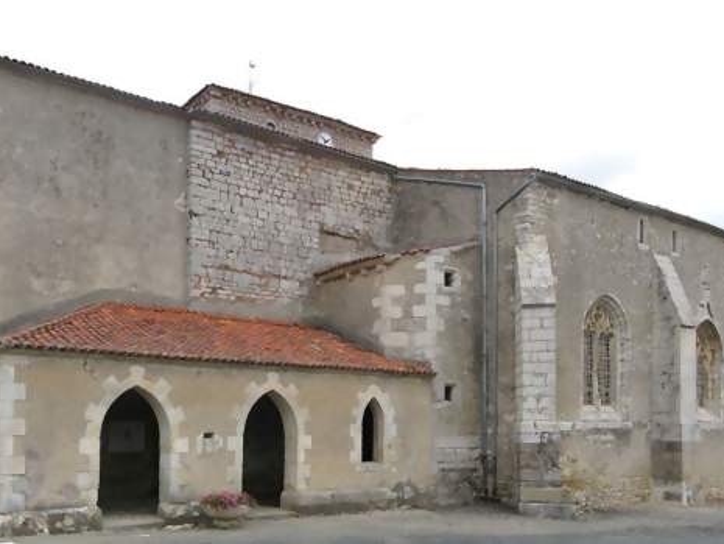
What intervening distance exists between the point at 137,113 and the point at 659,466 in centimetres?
1471

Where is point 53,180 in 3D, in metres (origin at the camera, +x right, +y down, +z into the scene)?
(-5.87, -1.75, 18.02)

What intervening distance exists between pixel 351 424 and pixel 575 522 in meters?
4.76

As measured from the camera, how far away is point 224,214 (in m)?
20.6

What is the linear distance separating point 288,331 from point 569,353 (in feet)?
21.1

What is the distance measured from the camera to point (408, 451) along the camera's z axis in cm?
1947

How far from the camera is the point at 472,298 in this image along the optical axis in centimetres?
2117

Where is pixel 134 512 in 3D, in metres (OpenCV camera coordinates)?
(-4.00, 4.22, 16.68)

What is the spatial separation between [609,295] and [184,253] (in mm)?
10176

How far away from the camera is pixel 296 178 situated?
22.1 metres

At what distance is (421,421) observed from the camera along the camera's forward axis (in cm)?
1982

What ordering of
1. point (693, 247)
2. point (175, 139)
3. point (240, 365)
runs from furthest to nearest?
point (693, 247) → point (175, 139) → point (240, 365)

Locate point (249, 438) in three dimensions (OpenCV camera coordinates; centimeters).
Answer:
(-244, 363, 2069)

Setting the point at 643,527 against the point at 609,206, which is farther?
the point at 609,206

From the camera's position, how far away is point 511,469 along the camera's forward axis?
20.3 metres

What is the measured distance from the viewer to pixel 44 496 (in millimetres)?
14458

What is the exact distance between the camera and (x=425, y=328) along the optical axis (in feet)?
66.4

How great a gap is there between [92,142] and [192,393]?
574 cm

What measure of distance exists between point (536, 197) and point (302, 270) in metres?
5.55

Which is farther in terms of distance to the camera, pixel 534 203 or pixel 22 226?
pixel 534 203

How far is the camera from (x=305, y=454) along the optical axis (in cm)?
1778

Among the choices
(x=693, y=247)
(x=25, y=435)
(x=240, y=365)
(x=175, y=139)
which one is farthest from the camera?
(x=693, y=247)
